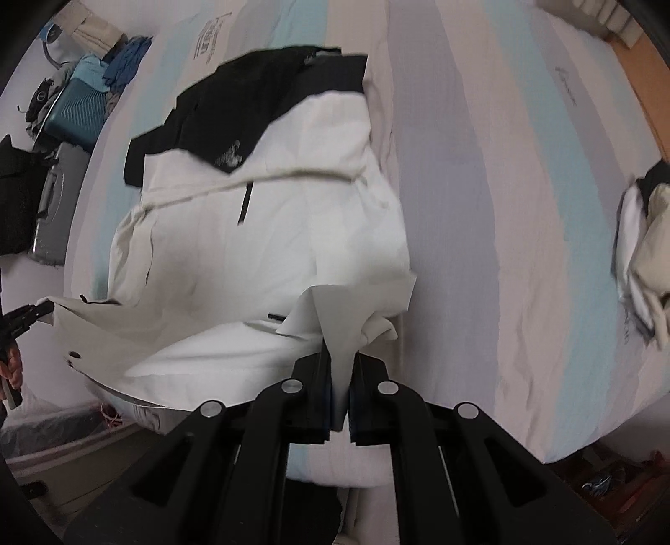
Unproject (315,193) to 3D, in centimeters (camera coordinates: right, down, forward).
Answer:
(-3.8, -12.2, 37.1)

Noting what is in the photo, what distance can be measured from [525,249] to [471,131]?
21.4 cm

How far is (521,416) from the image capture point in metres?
0.29

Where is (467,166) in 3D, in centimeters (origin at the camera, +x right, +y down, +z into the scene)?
(19.9, -17.1, 34.5)

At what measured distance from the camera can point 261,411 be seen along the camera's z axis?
68mm

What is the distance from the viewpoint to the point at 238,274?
0.38 m

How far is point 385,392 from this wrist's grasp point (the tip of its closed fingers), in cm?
5.2

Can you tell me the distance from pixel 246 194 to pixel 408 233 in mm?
264

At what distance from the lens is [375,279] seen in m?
0.33

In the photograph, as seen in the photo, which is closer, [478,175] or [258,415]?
[258,415]

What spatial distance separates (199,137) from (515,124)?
61.9 cm

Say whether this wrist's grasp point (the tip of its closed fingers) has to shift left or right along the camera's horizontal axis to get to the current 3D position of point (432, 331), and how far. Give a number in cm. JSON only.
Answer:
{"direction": "right", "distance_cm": 12.7}

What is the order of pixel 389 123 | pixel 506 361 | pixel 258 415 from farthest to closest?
pixel 389 123, pixel 506 361, pixel 258 415

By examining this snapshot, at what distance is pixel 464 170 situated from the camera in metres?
0.35

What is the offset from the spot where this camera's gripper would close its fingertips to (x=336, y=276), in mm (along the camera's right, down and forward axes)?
(-7, -35, 215)

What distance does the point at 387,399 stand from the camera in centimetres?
7.6

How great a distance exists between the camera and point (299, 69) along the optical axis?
39.6 cm

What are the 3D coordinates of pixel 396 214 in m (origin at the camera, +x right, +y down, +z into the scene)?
(0.078, -0.084, 0.343)

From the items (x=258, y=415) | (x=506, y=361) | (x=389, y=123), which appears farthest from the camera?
(x=389, y=123)

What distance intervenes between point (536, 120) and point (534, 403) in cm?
51.7

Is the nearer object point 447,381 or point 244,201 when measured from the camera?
point 447,381

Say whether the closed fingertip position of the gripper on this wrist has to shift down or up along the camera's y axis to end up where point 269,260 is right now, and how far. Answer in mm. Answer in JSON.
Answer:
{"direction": "up", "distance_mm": 58}

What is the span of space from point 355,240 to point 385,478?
1.252ft

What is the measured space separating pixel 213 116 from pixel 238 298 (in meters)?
0.38

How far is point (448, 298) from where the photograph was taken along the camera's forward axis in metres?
0.34

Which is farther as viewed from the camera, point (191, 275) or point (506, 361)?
point (191, 275)

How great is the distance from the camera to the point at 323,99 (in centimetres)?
37.1
